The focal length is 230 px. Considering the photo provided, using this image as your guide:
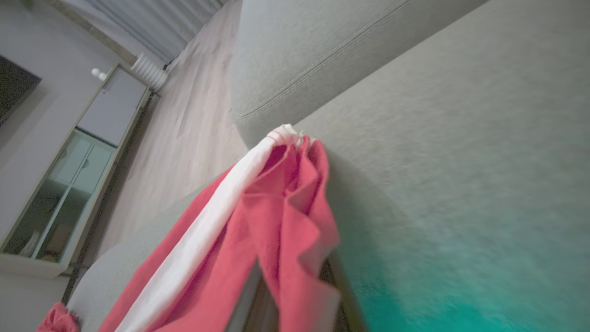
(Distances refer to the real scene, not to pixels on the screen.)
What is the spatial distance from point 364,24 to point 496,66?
0.201 meters

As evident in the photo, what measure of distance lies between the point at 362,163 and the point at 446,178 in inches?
1.66

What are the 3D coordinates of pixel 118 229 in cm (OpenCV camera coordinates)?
(-119.5, 30.6, 151.2)

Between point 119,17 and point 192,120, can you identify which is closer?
point 192,120

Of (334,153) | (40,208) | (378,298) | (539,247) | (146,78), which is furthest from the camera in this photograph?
(146,78)

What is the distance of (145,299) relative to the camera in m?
0.137

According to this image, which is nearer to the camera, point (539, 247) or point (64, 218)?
point (539, 247)

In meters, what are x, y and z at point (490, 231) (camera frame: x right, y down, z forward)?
(0.068, 0.017, 0.078)

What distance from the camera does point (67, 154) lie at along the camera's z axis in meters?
1.602

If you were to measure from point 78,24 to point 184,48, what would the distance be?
3.797ft

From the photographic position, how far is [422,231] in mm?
91

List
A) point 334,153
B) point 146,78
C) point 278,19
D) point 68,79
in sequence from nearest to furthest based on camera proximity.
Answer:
point 334,153, point 278,19, point 68,79, point 146,78

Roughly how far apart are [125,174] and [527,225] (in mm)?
2544

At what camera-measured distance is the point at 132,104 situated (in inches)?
85.49

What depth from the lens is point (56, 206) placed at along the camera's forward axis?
1557mm

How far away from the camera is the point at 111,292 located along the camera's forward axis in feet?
0.866

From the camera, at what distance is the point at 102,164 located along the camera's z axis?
177.9cm

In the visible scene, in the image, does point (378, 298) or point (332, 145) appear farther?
point (332, 145)

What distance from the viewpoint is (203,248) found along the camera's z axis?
129 millimetres

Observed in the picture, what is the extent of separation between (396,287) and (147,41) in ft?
13.093

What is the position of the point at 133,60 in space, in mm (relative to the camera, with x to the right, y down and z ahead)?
(-1842, -1417, 2529)

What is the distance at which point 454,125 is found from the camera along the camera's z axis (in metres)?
0.105

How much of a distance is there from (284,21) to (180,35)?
11.396 ft
